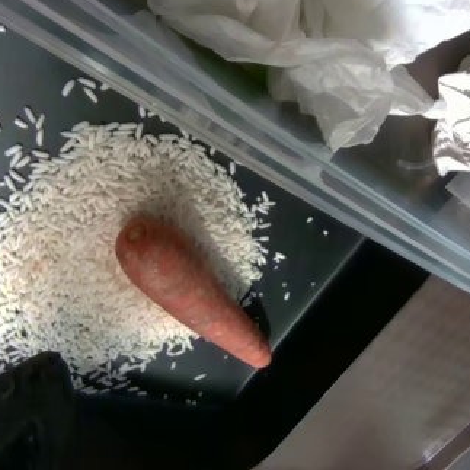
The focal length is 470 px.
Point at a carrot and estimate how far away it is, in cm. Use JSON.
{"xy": [163, 267], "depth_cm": 18.1}
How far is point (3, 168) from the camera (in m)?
0.168
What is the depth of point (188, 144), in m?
0.192
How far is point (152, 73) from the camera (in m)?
0.161
